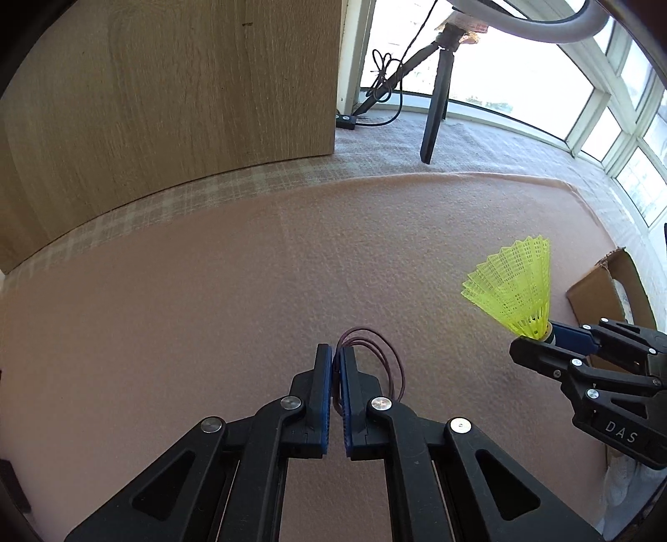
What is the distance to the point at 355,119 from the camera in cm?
29.3

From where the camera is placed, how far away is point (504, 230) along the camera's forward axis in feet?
0.75

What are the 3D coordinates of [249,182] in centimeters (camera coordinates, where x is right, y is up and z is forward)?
(-8.2, 9.8, 22.2)

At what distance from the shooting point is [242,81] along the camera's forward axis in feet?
0.54

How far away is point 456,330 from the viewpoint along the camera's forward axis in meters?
0.17

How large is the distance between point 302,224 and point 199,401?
150 millimetres

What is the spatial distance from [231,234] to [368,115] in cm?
28.6

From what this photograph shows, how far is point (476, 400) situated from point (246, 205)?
236 mm

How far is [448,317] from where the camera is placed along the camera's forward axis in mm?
172

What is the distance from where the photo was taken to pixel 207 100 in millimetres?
164

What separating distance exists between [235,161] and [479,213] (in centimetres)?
25.9

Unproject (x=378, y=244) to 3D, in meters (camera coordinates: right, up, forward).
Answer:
(0.034, 0.032, 0.197)

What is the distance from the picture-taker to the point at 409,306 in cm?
17.4

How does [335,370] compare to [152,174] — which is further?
[152,174]

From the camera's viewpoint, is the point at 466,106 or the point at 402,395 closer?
the point at 402,395

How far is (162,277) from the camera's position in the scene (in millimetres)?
165

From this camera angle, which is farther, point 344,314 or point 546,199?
point 546,199

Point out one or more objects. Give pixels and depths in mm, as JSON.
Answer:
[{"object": "pink blanket", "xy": [209, 313], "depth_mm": 156}, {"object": "wooden panel", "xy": [167, 104], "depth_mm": 149}, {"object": "shuttlecock", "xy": [515, 288], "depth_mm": 112}]
